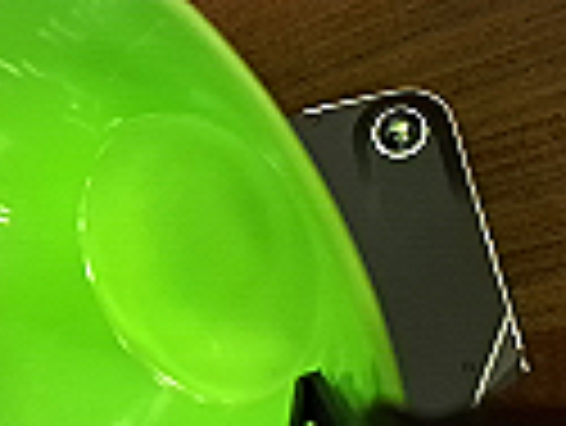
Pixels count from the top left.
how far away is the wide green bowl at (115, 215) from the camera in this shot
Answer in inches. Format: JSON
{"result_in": 6.8}
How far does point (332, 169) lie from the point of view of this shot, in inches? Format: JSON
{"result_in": 17.8}
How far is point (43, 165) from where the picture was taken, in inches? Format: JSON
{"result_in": 6.4}
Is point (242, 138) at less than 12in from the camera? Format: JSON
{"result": true}
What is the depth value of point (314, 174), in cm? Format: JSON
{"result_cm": 10.4}
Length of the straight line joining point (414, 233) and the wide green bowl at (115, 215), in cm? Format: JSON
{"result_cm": 31.4}
